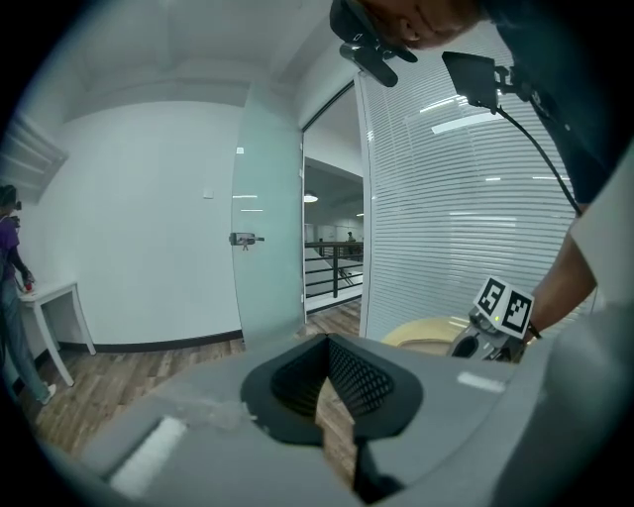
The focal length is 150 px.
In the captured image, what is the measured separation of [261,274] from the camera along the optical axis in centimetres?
98.8

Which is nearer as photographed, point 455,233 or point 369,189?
point 455,233

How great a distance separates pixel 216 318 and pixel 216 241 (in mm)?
745

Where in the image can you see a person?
(9,267)

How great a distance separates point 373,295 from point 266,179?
1.081 m

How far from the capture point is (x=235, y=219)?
2.520 feet

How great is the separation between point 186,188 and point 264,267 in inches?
40.25

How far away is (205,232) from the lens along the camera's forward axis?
1.125 m

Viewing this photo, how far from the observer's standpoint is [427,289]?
2.009ft

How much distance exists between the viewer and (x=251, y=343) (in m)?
0.872

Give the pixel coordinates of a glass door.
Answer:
(267, 228)

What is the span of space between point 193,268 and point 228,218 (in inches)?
21.73

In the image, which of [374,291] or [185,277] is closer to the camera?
[374,291]

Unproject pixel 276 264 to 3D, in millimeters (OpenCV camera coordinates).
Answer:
(-344, 77, 1165)

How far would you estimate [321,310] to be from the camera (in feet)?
6.706

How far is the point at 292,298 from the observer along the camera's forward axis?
1.428m

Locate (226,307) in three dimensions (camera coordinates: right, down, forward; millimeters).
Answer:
(-911, 510, 1276)

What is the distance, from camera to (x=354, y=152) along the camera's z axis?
2107mm

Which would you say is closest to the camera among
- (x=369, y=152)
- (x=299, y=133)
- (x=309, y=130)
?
(x=369, y=152)
